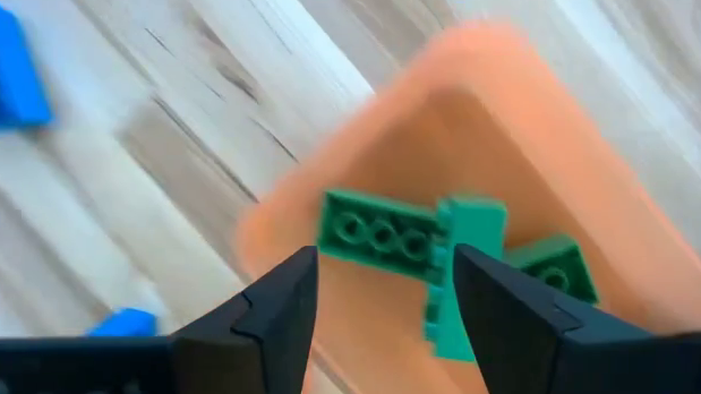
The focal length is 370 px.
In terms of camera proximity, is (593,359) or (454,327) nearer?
(593,359)

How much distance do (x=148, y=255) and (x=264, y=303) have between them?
19.0 cm

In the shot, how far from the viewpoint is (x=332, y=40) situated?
0.611 feet

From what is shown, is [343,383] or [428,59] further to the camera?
[343,383]

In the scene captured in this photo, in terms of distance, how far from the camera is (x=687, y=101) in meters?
0.167

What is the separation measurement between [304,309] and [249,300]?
1.9 cm

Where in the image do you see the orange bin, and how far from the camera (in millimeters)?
(518,139), 181 millimeters

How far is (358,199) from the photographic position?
169 millimetres

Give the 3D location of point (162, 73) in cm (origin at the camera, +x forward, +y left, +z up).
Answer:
(20.4, 10.4, 6.9)

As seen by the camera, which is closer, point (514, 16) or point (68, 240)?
point (514, 16)

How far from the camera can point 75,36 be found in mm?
208

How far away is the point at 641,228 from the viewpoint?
180 millimetres

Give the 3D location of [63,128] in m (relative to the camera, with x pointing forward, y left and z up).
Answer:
(0.220, 0.172, 0.041)

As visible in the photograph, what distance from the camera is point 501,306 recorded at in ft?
0.250

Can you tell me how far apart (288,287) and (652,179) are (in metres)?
0.189

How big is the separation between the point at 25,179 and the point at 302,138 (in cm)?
18.3

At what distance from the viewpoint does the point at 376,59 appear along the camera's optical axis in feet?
0.606

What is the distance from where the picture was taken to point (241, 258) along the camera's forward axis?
217mm
